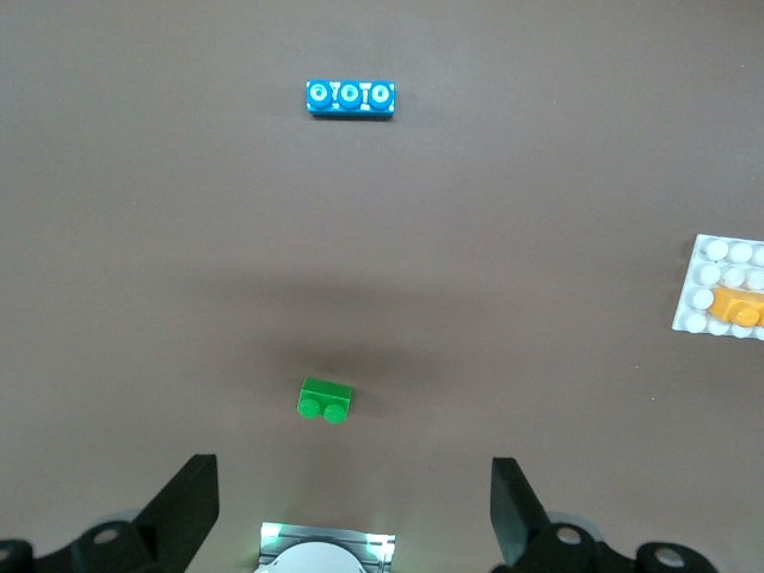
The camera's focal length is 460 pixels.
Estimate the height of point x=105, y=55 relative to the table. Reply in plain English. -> Relative to the table, the height of point x=105, y=55 is 0 cm.
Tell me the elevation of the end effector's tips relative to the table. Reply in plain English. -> To bring its tips level with the table, the hand must descend 43 cm.
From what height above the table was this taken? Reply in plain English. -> The camera is 57 cm above the table.
